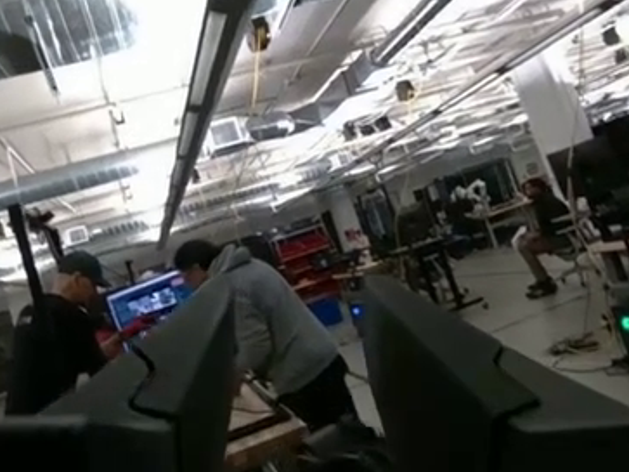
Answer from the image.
Is the spot at pixel (418, 150) more distant from the camera than 10 feet? Reply YES or NO. -> YES
Can you tell how far the spot at pixel (172, 361) is from the camera? -> about 0.2 feet
What's the z-distance of the spot at pixel (557, 301) from the camera? -> about 18.3 feet
